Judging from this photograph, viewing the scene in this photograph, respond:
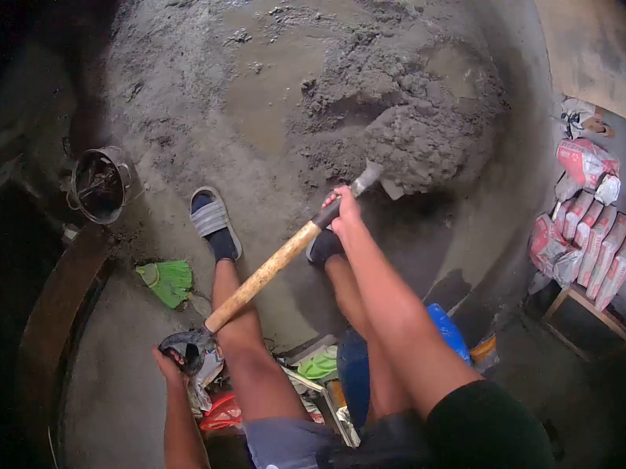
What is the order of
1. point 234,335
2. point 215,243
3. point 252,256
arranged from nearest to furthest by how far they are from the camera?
point 234,335
point 215,243
point 252,256

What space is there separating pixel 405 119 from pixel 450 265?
94.6 centimetres

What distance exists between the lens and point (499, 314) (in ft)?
5.062

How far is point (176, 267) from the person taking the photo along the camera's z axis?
80.4 centimetres

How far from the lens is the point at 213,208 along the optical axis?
2.285 ft

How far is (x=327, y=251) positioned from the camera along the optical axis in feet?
2.961

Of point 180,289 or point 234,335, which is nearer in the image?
point 234,335

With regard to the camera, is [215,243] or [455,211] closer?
[215,243]

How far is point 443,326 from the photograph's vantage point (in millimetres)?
1062

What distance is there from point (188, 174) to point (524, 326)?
2.911 meters

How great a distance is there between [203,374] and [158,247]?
2.098ft

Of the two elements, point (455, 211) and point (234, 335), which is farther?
point (455, 211)

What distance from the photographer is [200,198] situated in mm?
684

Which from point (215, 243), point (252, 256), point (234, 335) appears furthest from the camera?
point (252, 256)

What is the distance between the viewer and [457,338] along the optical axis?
105.7 cm

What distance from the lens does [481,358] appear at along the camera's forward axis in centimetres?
176.9

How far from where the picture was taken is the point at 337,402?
151.6 cm

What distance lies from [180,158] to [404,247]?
2.991 feet

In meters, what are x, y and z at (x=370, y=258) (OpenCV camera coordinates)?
(0.108, 0.045, 0.442)

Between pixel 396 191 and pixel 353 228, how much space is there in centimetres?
22.9

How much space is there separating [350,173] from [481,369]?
253.3 centimetres

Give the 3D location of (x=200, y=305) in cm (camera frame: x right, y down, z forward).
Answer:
(-48.8, 30.3, 92.2)

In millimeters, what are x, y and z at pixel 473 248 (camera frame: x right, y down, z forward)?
(856, 77, 1083)
